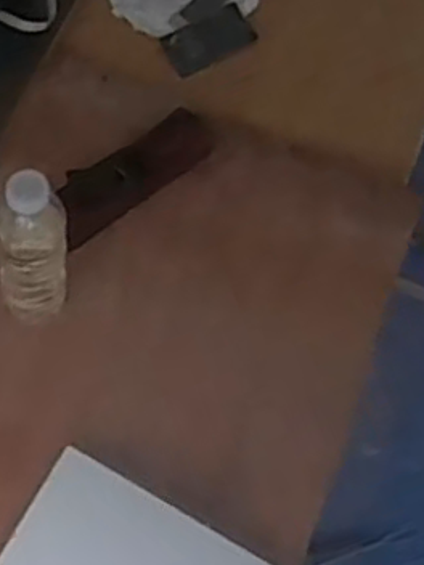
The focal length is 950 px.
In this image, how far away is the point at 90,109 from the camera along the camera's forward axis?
929mm

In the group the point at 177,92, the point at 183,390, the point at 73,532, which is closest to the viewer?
the point at 73,532

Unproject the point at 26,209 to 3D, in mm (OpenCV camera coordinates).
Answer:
(-134, -53, 681)

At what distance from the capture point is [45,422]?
2.590 ft

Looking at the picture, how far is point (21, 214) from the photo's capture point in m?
0.69

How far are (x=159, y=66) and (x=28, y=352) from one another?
35.1cm

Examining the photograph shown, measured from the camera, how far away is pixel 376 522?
1419mm

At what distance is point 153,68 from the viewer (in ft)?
3.23

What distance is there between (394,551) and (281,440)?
2.093 ft

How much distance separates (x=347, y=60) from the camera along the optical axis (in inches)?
40.22

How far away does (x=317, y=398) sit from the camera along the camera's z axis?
2.756 feet

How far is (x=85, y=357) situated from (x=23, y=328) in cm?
6.0

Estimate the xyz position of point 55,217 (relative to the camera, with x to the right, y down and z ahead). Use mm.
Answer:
(-125, -52, 752)

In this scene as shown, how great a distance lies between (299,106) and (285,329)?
9.87 inches

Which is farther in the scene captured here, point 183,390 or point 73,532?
point 183,390

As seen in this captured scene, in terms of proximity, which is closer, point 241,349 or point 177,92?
point 241,349

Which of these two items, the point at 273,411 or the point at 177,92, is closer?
the point at 273,411

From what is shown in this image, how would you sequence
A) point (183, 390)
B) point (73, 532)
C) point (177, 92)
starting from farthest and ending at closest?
point (177, 92) → point (183, 390) → point (73, 532)

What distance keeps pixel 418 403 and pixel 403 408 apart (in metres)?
0.02

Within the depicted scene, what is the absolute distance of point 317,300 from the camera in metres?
0.88

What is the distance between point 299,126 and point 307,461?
34.1 cm

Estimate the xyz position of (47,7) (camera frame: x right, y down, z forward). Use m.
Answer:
(-0.163, -0.273, 0.915)

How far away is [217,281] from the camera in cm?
88.2
